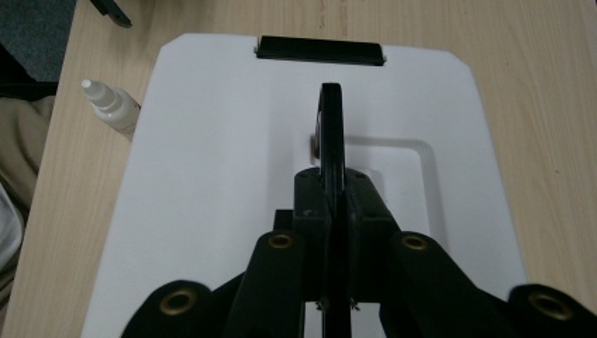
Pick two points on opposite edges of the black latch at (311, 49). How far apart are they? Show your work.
Real span: about 7.2 cm
Edge pixels: (257, 46), (383, 55)
Apparent span = sqrt((383 - 257)^2 + (55 - 46)^2) = 126 px
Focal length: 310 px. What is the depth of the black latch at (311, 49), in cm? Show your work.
Distance = focal length * real span / apparent span = 310 * 7.2 / 126 = 17.7 cm
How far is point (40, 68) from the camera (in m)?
0.948
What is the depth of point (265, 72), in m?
0.165
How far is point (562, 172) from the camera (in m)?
0.319
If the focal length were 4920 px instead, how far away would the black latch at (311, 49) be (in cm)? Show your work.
Distance = focal length * real span / apparent span = 4920 * 7.2 / 126 = 281.1 cm
